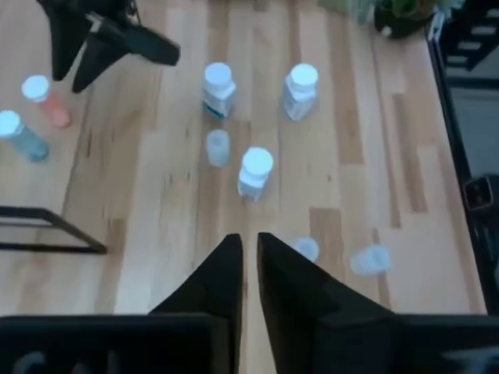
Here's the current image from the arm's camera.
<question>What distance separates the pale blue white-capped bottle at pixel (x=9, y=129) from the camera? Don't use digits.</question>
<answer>thirty-one centimetres</answer>
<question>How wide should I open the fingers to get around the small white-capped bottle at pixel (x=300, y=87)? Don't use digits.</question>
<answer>five centimetres</answer>
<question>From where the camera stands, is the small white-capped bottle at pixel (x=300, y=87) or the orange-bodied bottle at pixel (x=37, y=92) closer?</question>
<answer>the orange-bodied bottle</answer>
